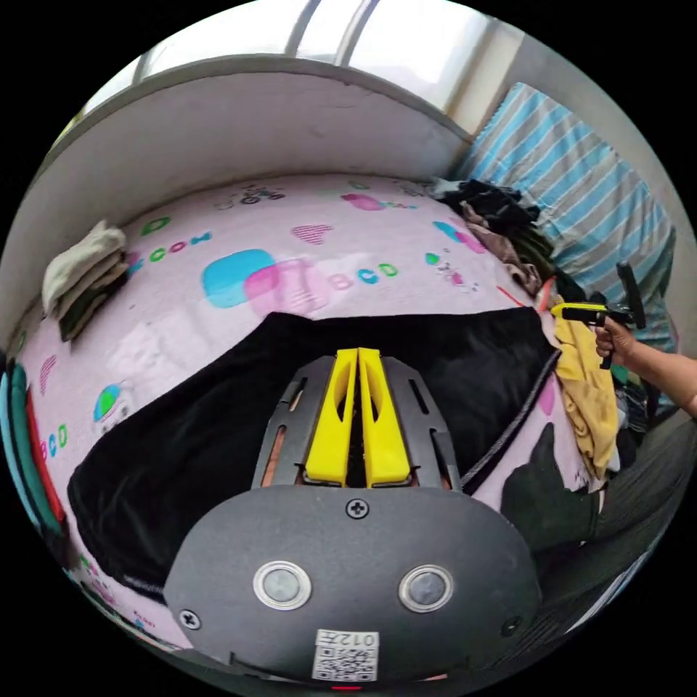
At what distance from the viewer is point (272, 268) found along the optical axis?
37.2 cm

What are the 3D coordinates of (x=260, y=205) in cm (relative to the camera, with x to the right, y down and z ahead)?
(-27.3, -44.8, 48.5)

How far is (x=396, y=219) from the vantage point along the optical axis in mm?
605

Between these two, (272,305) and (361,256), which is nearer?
(272,305)

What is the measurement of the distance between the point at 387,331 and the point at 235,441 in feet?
0.880

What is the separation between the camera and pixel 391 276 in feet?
1.451

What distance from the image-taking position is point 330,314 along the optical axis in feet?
1.151

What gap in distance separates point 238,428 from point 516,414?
499 mm

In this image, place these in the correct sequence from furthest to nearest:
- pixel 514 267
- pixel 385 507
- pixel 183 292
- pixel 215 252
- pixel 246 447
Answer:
pixel 514 267
pixel 215 252
pixel 183 292
pixel 246 447
pixel 385 507

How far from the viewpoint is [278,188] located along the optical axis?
22.05 inches

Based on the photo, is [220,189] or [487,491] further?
[220,189]

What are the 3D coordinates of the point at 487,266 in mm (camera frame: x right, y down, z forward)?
(518, -330, 632)

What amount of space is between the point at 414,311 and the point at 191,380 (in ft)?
1.358

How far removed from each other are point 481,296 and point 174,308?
2.439ft

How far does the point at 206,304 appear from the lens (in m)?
0.303

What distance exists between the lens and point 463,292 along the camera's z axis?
49.1 centimetres

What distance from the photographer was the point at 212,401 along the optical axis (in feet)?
0.733

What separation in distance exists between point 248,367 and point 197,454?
132 millimetres

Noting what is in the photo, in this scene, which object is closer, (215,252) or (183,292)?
(183,292)

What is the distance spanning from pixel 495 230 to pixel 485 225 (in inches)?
2.14

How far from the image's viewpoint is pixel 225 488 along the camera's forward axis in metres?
0.179

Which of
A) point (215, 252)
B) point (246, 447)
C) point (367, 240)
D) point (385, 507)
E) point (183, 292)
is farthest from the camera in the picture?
point (367, 240)

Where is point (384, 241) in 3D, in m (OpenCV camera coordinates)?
(0.092, -0.310, 0.511)
